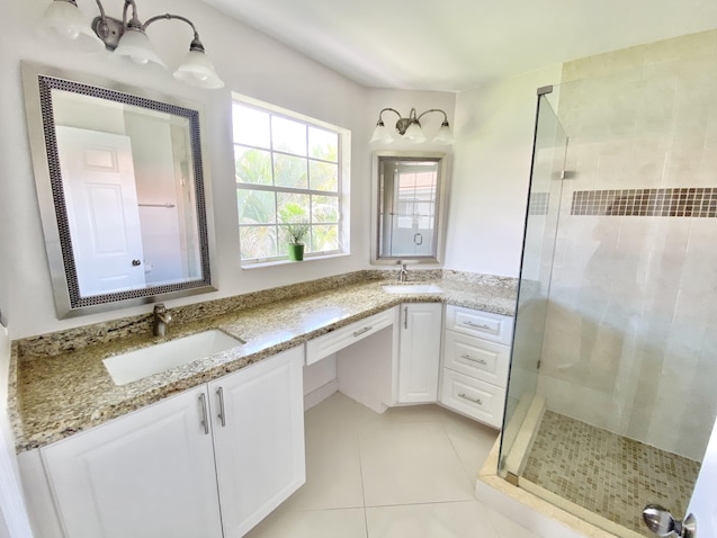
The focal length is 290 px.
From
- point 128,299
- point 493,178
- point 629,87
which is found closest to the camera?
point 128,299

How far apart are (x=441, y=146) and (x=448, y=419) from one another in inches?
82.3

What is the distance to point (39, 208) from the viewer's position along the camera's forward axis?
105 centimetres

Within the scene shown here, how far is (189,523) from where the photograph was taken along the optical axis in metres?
1.03

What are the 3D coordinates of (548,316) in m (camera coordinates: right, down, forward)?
(1.35, 0.34, 2.06)

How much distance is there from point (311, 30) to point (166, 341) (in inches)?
68.7

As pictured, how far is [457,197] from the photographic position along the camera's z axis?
7.83 ft

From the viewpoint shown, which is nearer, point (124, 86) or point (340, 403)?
point (124, 86)

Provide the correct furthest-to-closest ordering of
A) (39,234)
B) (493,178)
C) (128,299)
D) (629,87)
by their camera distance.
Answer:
1. (493,178)
2. (629,87)
3. (128,299)
4. (39,234)

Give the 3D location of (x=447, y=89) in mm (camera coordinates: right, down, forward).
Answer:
(694, -1397, 2257)

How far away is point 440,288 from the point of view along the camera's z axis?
7.26 ft

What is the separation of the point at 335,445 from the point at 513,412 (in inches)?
43.1

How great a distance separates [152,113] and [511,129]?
7.23 ft

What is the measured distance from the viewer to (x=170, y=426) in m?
0.94

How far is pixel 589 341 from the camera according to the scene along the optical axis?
1.95 meters

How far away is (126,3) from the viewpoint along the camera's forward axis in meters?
1.06

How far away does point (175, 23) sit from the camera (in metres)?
1.30

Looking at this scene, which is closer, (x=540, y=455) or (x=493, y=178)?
(x=540, y=455)

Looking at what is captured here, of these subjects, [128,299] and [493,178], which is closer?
[128,299]

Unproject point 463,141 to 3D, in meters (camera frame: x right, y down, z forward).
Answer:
(0.84, -1.02, 2.31)

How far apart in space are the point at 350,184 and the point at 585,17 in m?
1.54

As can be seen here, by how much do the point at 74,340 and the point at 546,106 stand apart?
244 centimetres

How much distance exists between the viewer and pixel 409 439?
1893 mm
